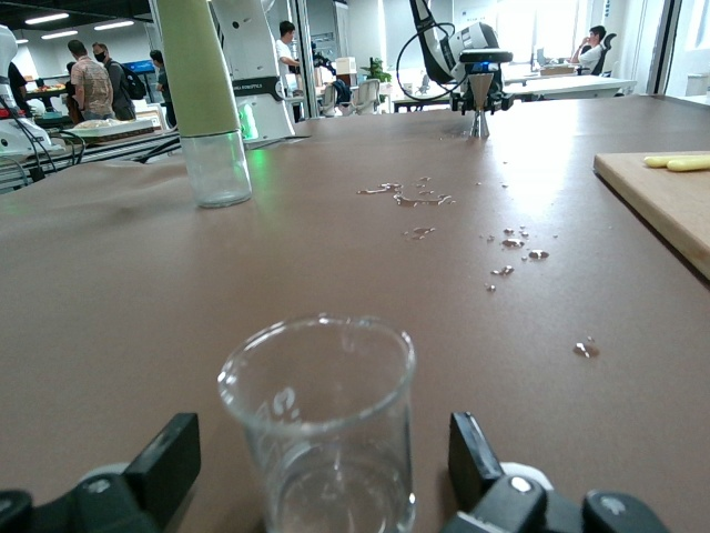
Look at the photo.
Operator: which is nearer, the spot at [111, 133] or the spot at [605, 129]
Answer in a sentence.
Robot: Comparing the spot at [111, 133] and the spot at [605, 129], the smaller distance from the camera belongs to the spot at [605, 129].
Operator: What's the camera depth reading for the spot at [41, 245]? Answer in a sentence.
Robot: Measured from the camera, the spot at [41, 245] is 0.433 m away.
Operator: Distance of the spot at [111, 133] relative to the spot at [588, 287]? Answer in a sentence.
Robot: Going straight from the spot at [588, 287] to the spot at [111, 133] covers 1.934 m.
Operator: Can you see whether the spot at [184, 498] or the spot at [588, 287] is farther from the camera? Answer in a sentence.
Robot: For the spot at [184, 498] versus the spot at [588, 287], the deeper object is the spot at [588, 287].
